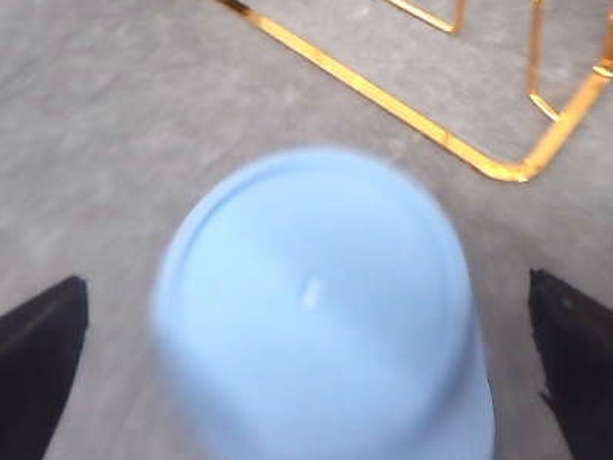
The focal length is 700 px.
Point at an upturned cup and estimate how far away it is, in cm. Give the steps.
Location: (319, 326)
Opposite edges: (150, 324), (477, 324)
Size in the image = 477 - 150 = 327 px
Actual size: about 5.8 cm
Distance = focal length * actual size / size in the image = 700 * 5.8 / 327 = 12.4 cm
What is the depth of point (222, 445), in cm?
11.9
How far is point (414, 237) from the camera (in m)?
0.128
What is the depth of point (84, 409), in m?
0.223
